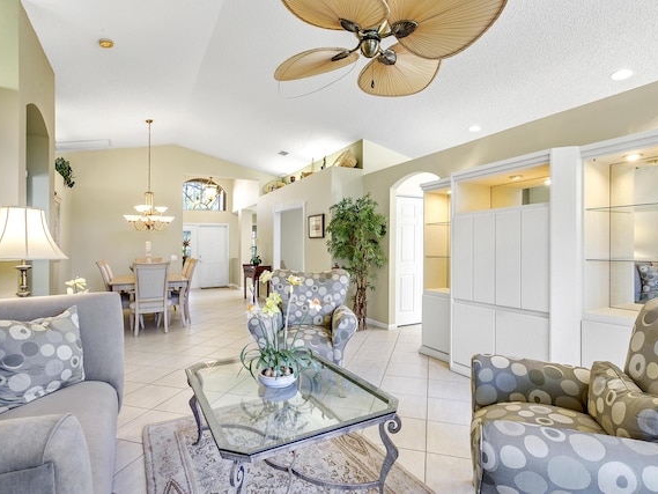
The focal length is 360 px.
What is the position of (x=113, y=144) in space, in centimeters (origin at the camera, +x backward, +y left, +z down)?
(-641, 393, -188)

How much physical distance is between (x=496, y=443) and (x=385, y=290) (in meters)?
4.08

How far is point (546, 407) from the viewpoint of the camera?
1556 millimetres

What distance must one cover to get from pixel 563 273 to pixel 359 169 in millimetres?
3400

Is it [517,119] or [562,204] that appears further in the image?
[517,119]

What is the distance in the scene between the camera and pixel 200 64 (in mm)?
4135

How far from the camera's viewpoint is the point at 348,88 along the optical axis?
4.03m

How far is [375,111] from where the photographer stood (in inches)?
174

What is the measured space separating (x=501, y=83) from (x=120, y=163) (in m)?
6.64

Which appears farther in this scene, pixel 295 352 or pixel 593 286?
pixel 593 286

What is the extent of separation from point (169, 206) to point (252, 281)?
2.29 m

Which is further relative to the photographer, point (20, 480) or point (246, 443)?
point (246, 443)

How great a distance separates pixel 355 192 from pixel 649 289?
3.69 metres

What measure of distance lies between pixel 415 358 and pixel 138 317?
363 cm

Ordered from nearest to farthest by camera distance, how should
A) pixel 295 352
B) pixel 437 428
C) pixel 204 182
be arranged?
pixel 295 352 < pixel 437 428 < pixel 204 182

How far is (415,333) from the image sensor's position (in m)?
4.86

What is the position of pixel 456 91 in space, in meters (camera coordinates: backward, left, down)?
(-3.63, -1.28, -1.57)

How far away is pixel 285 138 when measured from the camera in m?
5.90

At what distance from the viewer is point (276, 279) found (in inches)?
135

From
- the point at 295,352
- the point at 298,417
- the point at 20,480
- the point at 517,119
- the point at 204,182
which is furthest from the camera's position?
the point at 204,182

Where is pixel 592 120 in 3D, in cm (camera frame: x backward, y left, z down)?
(-288, -210, -101)

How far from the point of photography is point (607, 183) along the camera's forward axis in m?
2.69

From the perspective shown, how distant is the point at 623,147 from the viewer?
2.34 metres
